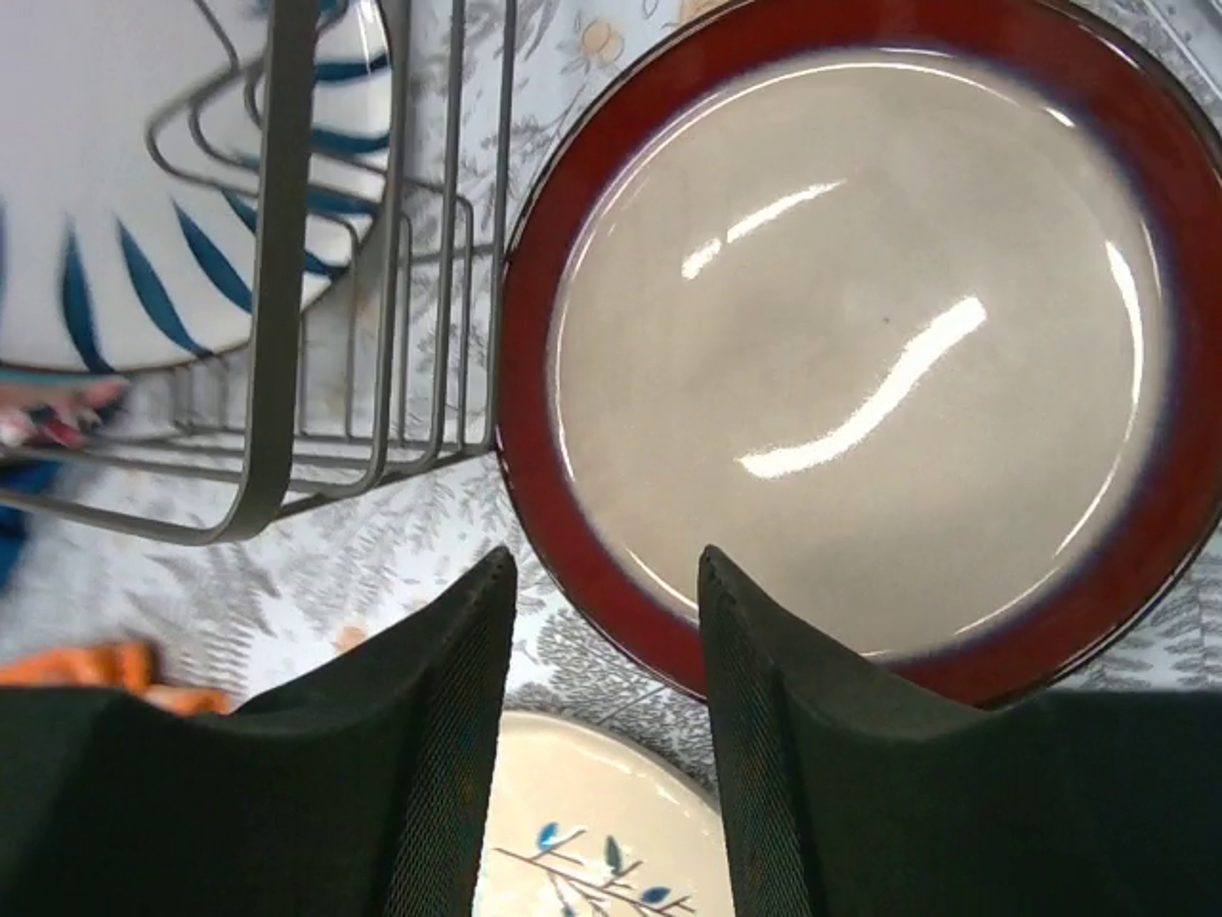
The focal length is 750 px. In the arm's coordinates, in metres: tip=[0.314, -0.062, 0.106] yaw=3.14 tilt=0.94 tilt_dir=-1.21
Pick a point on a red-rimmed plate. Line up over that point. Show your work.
Red-rimmed plate: pixel (863, 281)
Where the gripper would land: (742, 523)
Gap right in the picture ≈ 0.038 m
Gap up in the picture ≈ 0.069 m
Picture right, in the arm's axes = (cos(yaw), sin(yaw)) = (cos(3.14), sin(3.14)) = (-1.000, 0.002)
Picture up, in the arm's axes = (-sin(yaw), cos(yaw)) = (-0.002, -1.000)
Move = gap right · picture right + gap up · picture up = 0.038 · (-1.000, 0.002) + 0.069 · (-0.002, -1.000) = (-0.038, -0.069) m
New position = tip + move = (0.314, -0.062) + (-0.038, -0.069) = (0.276, -0.131) m
Distance to move = √((-0.038)² + (-0.069)²) = 0.079 m
Lined up before moving (within 0.02 m)? 0.079 ≥ 0.02, so no
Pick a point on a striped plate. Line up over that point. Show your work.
Striped plate: pixel (125, 258)
Where the gripper would land: (742, 523)
Gap right in the picture ≈ -0.165 m
Gap up in the picture ≈ 0.082 m
Picture right, in the arm's axes = (cos(yaw), sin(yaw)) = (cos(3.14), sin(3.14)) = (-1.000, 0.002)
Picture up, in the arm's axes = (-sin(yaw), cos(yaw)) = (-0.002, -1.000)
Move = gap right · picture right + gap up · picture up = -0.165 · (-1.000, 0.002) + 0.082 · (-0.002, -1.000) = (0.165, -0.082) m
New position = tip + move = (0.314, -0.062) + (0.165, -0.082) = (0.479, -0.144) m
Distance to move = √(0.165² + (-0.082)²) = 0.184 m
Lined up before moving (within 0.02 m)? 0.184 ≥ 0.02, so no
